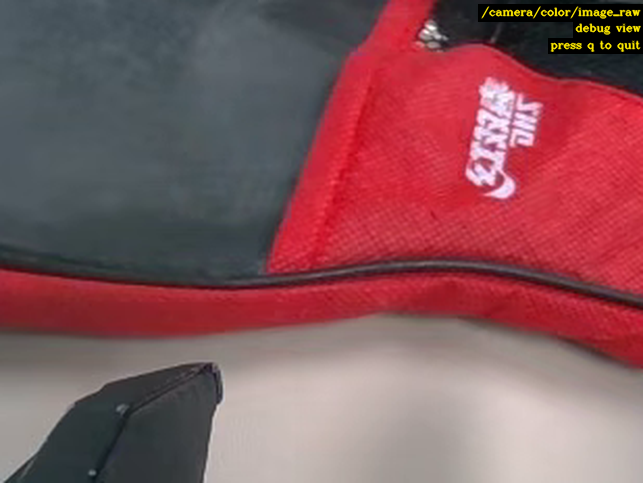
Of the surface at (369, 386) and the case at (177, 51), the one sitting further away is the case at (177, 51).
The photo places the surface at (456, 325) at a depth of 0.182 meters.
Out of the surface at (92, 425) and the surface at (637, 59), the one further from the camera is the surface at (637, 59).
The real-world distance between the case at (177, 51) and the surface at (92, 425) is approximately 0.145 meters.
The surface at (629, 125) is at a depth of 0.194 meters.
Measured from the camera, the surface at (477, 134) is 0.189 meters away.
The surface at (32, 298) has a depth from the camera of 0.161 meters.
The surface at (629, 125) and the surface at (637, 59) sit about 0.033 meters from each other.
